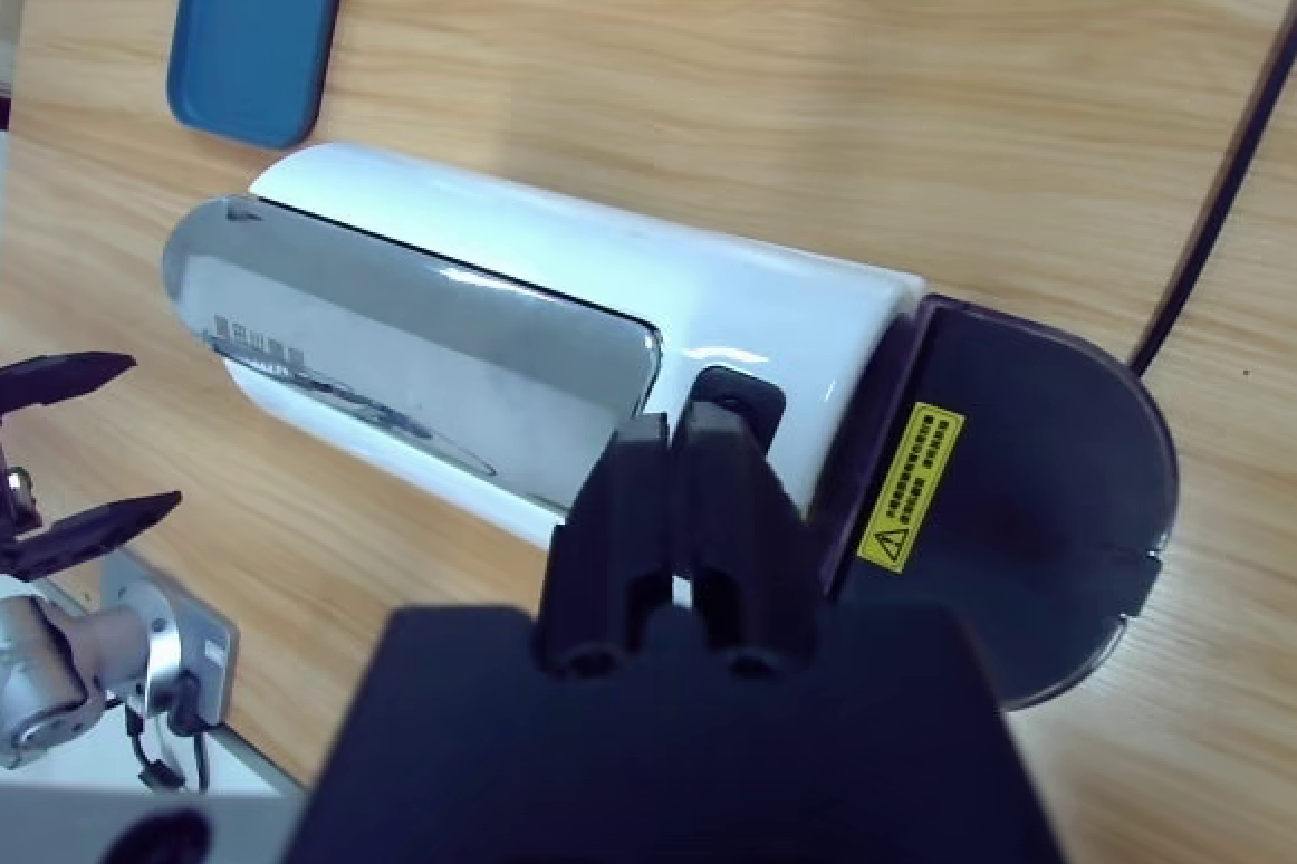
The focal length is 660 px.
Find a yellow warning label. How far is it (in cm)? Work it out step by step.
Position in the image: (925, 452)
Edge pixels: (878, 563), (940, 410)
Size in pixels = √((940 − 878)² + (563 − 410)²) = 165 px
Physical size ≈ 4.4 cm
Depth = focal length × physical size / size in pixels = 660 × 4.4 / 165 = 17.6 cm
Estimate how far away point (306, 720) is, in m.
0.54
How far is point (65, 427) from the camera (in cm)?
64.2
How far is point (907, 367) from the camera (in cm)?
17.0
